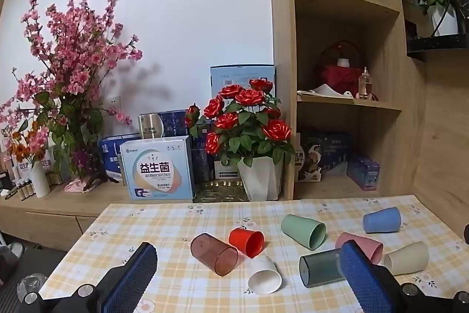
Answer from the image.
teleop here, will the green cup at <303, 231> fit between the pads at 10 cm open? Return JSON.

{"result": true}

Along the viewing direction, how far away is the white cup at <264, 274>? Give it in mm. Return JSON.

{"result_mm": 408}

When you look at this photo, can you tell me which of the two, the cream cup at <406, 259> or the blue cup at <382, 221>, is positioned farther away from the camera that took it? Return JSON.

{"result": "blue cup"}

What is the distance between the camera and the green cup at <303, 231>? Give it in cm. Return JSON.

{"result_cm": 52.0}

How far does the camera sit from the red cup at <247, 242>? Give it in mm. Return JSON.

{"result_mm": 493}

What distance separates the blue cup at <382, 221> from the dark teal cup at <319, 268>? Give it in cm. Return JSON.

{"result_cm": 28.1}

